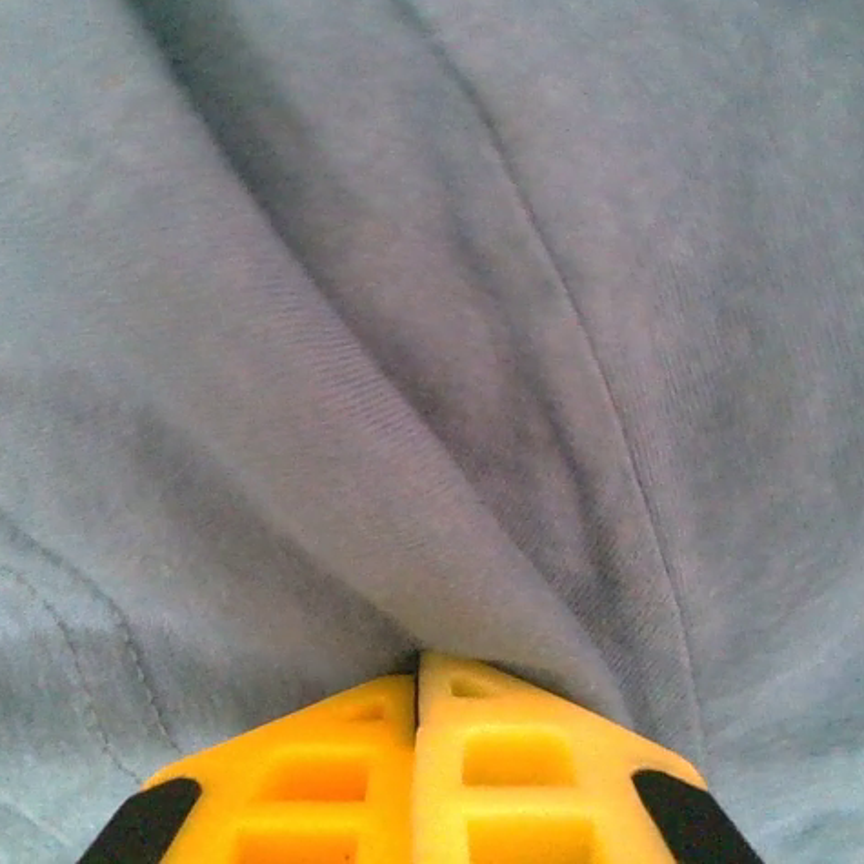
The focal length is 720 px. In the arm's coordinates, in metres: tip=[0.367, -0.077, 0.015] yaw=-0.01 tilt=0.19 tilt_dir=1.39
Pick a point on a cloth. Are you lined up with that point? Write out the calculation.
Cloth: pixel (301, 337)
Where the gripper would land: (416, 693)
Gap right in the picture: about -0.011 m
Gap up in the picture: about 0.047 m
Picture right, in the arm's axes = (cos(yaw), sin(yaw)) = (cos(-0.01), sin(-0.01)) = (1.000, -0.010)
Picture up, in the arm's axes = (-sin(yaw), cos(yaw)) = (0.010, 1.000)
Move = gap right * picture right + gap up * picture up = -0.011 * (1.000, -0.010) + 0.047 * (0.010, 1.000) = (-0.011, 0.047) m
Goal = tip + move = (0.367, -0.077) + (-0.011, 0.047) = (0.356, -0.030) m
Distance to move = sqrt((-0.011)^2 + 0.047^2) = 0.048 m
Lined up (within 0.02 m)? 0.048 >= 0.02, so no
